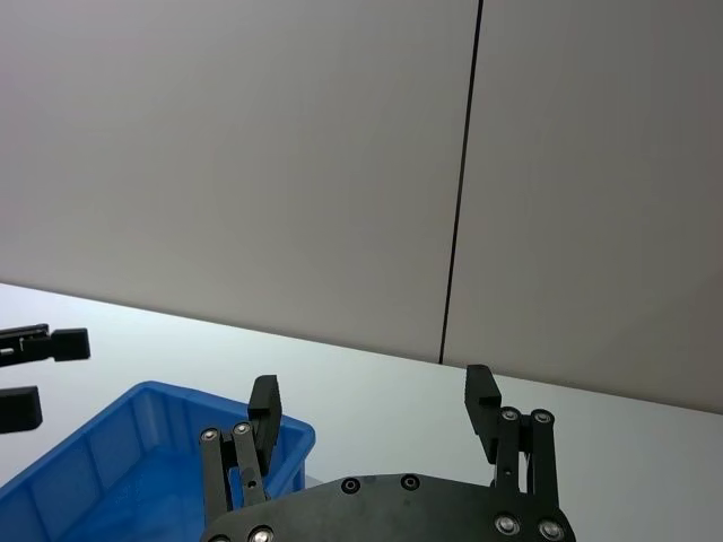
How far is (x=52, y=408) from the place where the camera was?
18.76 inches

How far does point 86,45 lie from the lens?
0.548 metres

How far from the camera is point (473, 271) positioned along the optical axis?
512mm

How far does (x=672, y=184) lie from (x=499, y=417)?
391 millimetres

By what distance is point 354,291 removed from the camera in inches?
22.45

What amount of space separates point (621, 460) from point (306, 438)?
0.302 meters

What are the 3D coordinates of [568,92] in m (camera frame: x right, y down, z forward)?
(0.199, -0.171, 0.419)

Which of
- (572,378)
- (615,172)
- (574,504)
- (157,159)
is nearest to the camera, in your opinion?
(574,504)

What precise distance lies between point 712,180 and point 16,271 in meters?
0.972

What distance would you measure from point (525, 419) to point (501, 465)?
0.83 inches

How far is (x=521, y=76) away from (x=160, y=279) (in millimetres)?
546

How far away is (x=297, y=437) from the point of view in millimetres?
354

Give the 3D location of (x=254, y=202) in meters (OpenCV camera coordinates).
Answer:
(-0.133, -0.088, 0.565)

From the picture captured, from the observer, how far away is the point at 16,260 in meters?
0.736

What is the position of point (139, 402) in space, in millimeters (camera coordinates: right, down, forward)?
(-197, 117, 395)

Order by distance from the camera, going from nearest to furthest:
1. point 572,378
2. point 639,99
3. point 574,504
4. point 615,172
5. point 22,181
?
point 574,504
point 639,99
point 615,172
point 572,378
point 22,181

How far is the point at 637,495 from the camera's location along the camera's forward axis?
0.381 m

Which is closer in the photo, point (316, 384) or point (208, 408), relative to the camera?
point (208, 408)

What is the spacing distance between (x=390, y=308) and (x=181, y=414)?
27.2 cm

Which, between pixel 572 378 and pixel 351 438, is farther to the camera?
pixel 572 378

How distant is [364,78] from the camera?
47.0 centimetres

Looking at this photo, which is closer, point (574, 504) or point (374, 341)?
point (574, 504)

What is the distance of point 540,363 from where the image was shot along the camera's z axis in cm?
52.8
